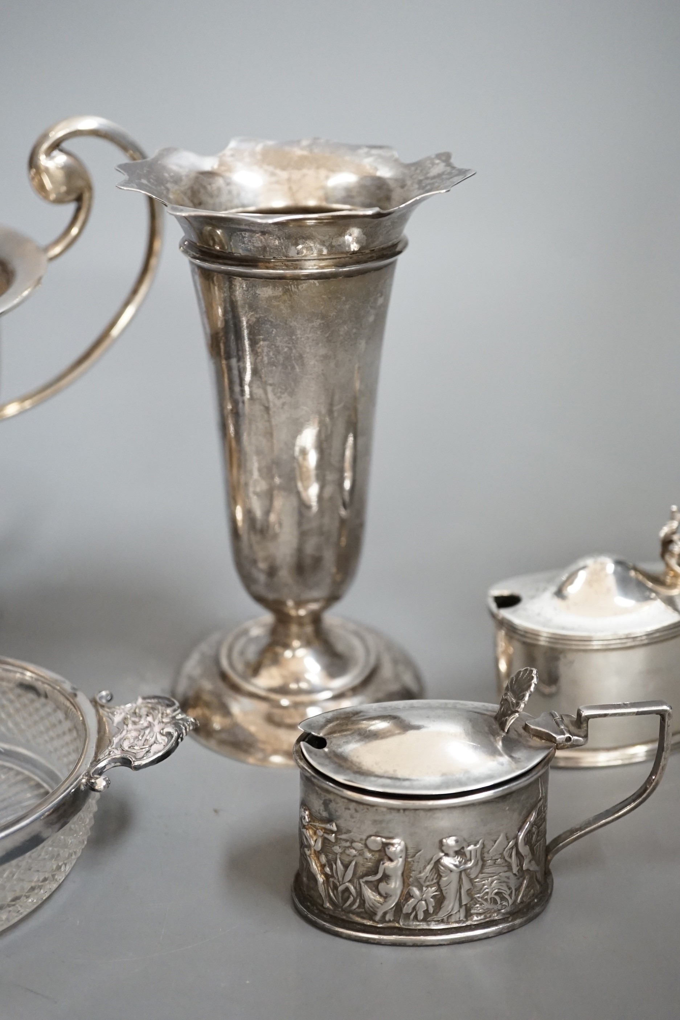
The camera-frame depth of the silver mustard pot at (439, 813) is 0.40 meters.
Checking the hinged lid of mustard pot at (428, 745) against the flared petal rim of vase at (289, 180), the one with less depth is the hinged lid of mustard pot.
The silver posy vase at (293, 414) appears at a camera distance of 0.46 meters.
